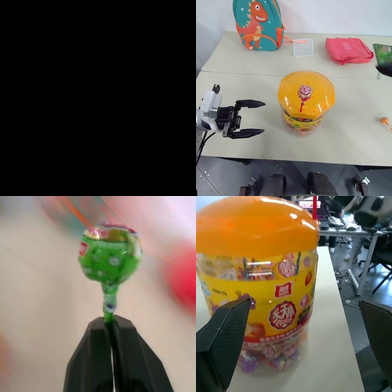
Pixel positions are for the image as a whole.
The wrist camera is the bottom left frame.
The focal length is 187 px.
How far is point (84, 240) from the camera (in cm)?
8.7
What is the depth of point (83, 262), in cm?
8.6
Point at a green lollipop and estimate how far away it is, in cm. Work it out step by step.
Position in the image: (110, 255)
Opposite edges: (79, 253), (127, 278)
Apparent span = sqrt((127 - 79)^2 + (278 - 253)^2) = 54 px
Physical span: about 2.5 cm
Distance from the camera = focal length * physical span / apparent span = 187 * 2.5 / 54 = 8.7 cm
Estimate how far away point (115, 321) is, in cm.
8.4
